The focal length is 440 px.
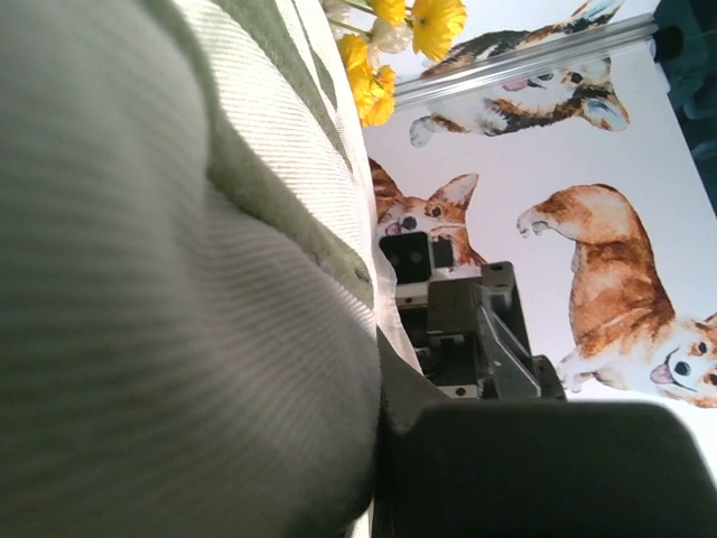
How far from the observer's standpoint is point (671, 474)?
0.030m

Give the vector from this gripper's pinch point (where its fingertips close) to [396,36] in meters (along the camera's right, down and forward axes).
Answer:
(0.042, -0.231, 0.243)

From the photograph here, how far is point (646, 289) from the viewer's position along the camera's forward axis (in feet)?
2.269

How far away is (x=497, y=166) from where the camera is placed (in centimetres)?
76.7

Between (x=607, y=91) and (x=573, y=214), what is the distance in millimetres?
234

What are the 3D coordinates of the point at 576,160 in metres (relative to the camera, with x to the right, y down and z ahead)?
(0.388, -0.192, 0.747)

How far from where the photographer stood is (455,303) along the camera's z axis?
30.3cm

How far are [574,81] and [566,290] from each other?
0.376m

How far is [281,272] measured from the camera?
0.217 ft

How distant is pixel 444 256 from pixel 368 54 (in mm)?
200

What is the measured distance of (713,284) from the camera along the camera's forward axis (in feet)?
2.225

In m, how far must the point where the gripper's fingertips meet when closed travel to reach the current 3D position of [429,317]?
0.162

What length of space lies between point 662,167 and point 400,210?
0.440 metres

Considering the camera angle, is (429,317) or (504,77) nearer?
(429,317)

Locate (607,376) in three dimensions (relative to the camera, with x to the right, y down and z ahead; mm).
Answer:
(402, 161, 679)

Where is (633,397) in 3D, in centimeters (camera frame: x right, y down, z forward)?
(43.6, 19.1, 66.7)

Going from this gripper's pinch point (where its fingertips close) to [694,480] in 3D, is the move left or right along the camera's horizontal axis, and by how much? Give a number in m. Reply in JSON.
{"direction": "right", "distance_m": 0.025}

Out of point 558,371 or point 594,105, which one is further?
point 594,105

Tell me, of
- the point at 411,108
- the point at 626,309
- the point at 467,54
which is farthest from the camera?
the point at 411,108

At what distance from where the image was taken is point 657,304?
68.5 centimetres

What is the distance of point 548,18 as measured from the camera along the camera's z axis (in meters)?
0.710

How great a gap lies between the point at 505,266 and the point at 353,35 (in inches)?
10.14

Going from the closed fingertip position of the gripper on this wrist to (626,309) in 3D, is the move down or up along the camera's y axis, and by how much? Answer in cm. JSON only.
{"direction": "down", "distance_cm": 4.0}

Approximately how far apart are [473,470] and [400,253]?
12.91 inches

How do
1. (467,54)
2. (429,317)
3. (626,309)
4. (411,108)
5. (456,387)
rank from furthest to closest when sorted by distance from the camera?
1. (411,108)
2. (467,54)
3. (626,309)
4. (429,317)
5. (456,387)

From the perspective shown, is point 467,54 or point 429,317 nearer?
point 429,317

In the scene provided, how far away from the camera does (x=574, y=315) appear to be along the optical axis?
703 mm
